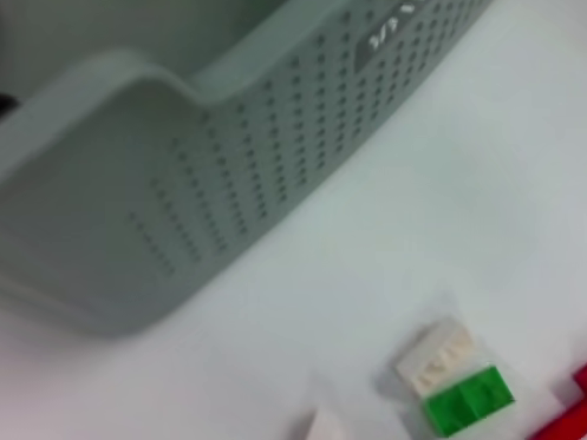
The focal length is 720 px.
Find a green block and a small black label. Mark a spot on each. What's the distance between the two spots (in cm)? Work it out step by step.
Green block: pixel (477, 398), depth ≈ 28.6 cm
Small black label: pixel (385, 32), depth ≈ 23.8 cm
Gap across the image ≈ 14.1 cm
Depth gap = 28.6 - 23.8 = 4.8 cm
Total distance = sqrt(gap across the image^2 + depth gap^2) = sqrt(14.1^2 + 4.8^2) = 14.9 cm
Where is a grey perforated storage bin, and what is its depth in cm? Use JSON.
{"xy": [89, 212], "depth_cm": 17.2}
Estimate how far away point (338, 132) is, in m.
0.276
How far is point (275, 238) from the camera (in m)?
0.321
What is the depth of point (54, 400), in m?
0.299
